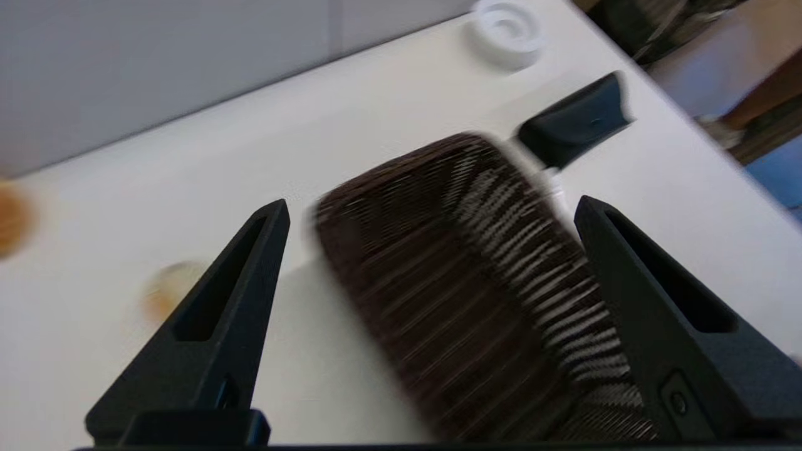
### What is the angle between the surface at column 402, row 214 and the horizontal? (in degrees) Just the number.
80

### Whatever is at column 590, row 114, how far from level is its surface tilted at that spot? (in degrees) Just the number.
11

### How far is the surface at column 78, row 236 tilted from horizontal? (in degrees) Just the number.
0

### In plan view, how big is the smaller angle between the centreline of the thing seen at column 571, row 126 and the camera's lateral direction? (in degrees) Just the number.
35

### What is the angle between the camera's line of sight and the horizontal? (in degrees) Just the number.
63

